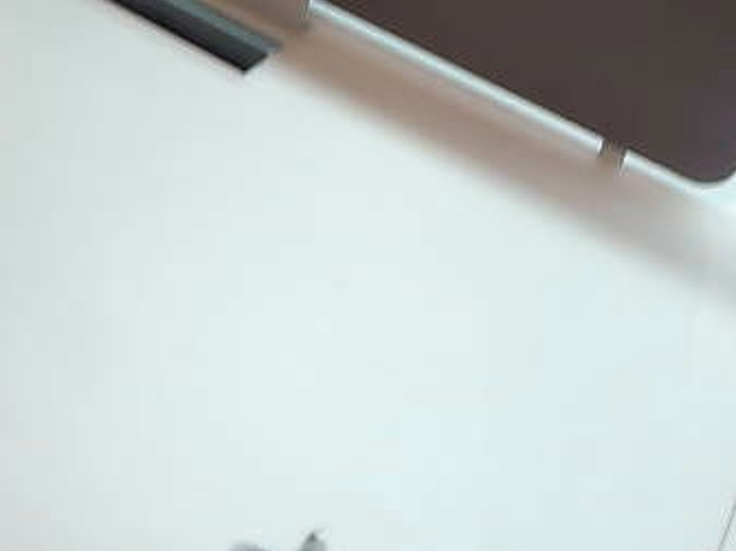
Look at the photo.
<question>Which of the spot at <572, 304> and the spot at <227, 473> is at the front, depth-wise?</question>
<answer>spot at <227, 473></answer>
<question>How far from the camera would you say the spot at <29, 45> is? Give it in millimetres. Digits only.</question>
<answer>878</answer>
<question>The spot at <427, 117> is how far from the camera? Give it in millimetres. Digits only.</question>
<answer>909</answer>
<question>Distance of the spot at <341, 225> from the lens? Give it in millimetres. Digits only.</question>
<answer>791</answer>
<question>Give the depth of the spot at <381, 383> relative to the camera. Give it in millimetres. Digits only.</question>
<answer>690</answer>
